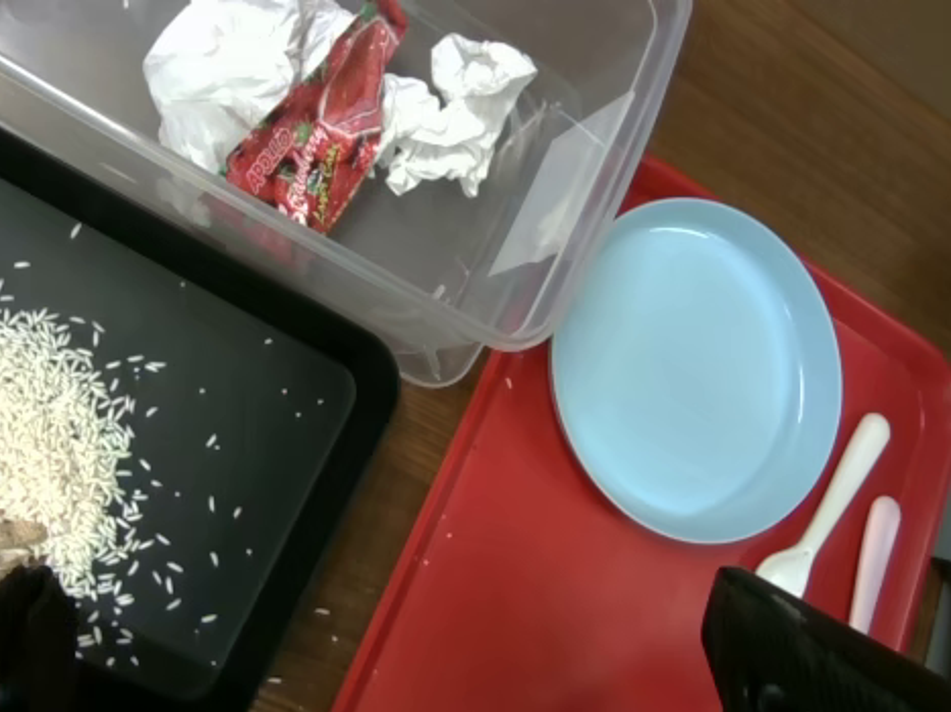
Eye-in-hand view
(1) What's the horizontal offset of the pale blue plate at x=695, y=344 from the tool tip in this view, in millimetres? No need to be exact.
Solution: 171 mm to the right.
(2) Which vertical way does the arm shift, in its camera's picture, to aim straight at the red candy wrapper?
Solution: Up.
(3) Looking at the image, is the red candy wrapper situated on the gripper's left or right?
Solution: Left.
(4) Compute the distance from the fingertips to the white spoon at x=785, y=568. In millimetres, please. No need to be exact.
Solution: 352 mm.
(5) Right or left: which way to slide the gripper toward the black tray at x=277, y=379?
Solution: Left.
